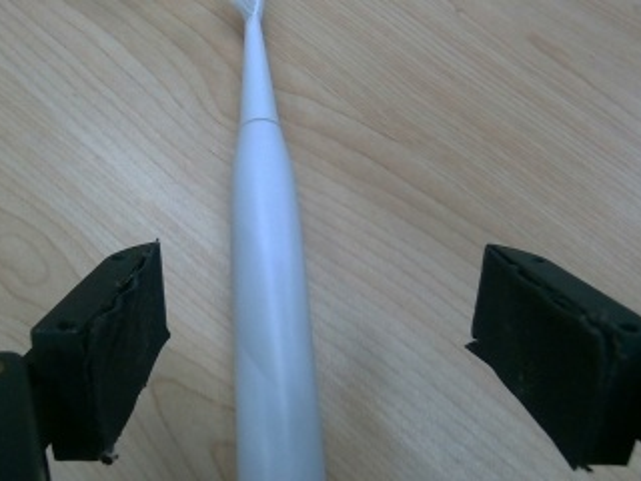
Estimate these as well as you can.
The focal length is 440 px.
Q: The white toothbrush at column 271, row 301 and the spot at pixel column 449, row 95: how much farther off is the second one, in millimetres?
A: about 62 mm
Q: How far does the camera sit from the spot at pixel column 485, row 427, in millimetres?
A: about 149 mm
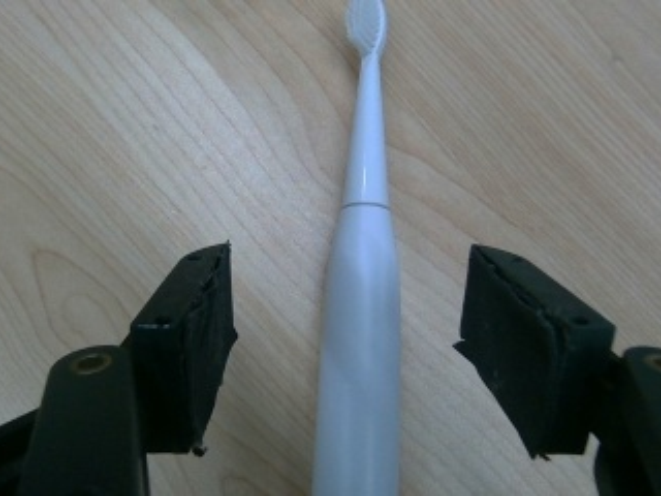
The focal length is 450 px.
Q: The toothbrush at column 360, row 311 and the spot at pixel column 151, row 94: how much farther off is the second one, in millimetres?
A: about 29 mm
Q: How far does the camera sit from the spot at pixel column 387, row 226, in millimetres?
A: about 143 mm
